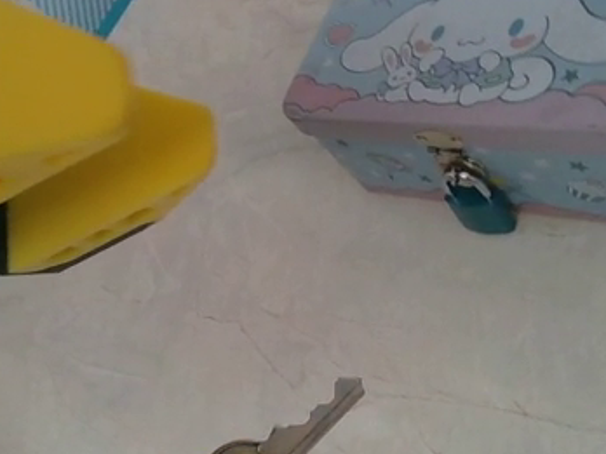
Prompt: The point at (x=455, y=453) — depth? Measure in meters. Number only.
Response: 0.289

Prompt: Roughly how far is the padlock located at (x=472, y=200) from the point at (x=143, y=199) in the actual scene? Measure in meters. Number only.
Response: 0.190

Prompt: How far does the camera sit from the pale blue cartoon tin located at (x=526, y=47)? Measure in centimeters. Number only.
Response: 27.4

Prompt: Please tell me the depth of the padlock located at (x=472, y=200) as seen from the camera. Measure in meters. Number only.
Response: 0.312

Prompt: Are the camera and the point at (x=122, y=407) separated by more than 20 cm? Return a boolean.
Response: True

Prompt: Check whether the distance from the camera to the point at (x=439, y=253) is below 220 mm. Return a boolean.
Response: False

